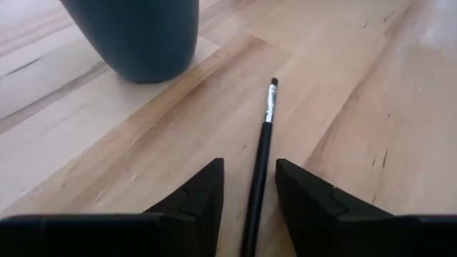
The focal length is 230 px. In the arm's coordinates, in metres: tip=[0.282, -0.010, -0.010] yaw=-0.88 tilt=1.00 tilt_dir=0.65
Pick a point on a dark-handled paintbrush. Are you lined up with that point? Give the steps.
Dark-handled paintbrush: at (260, 149)
Where the gripper would land if lowered straight down: (251, 172)
Error right in the image ≈ 0.005 m
Error up in the image ≈ 0.013 m
Image right, in the arm's axes = (cos(yaw), sin(yaw)) = (cos(-0.88), sin(-0.88)) = (0.637, -0.771)
Image up, in the arm's axes = (-sin(yaw), cos(yaw)) = (0.771, 0.637)
Move = error right * image right + error up * image up = 0.005 * (0.637, -0.771) + 0.013 * (0.771, 0.637) = (0.013, 0.004) m
New position = tip + move = (0.282, -0.010) + (0.013, 0.004) = (0.295, -0.006) m
Distance to move = sqrt(0.013^2 + 0.004^2) = 0.014 m
Lined up (within 0.02 m)? 0.014 < 0.02, so yes
